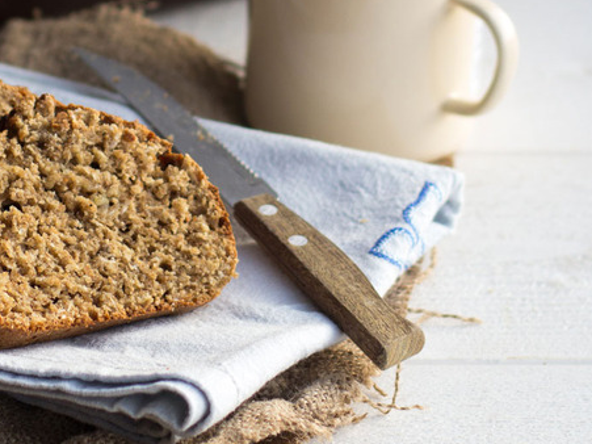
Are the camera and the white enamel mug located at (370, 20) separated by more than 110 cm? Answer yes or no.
No.

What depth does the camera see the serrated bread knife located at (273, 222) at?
50.5 cm.

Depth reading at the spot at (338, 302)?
47.8 cm.

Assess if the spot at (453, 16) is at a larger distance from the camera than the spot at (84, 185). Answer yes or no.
Yes.

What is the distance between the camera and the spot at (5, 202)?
48.2 cm.

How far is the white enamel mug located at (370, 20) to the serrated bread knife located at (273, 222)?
8.9 cm.

